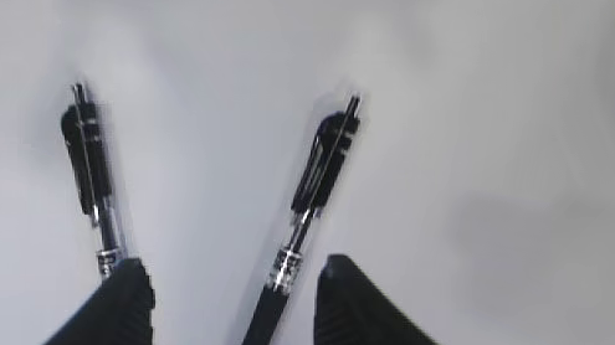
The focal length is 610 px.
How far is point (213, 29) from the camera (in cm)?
27.4
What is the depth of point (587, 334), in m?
0.273
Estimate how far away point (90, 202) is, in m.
0.266
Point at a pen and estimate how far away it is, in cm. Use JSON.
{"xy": [82, 133], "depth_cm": 26.4}
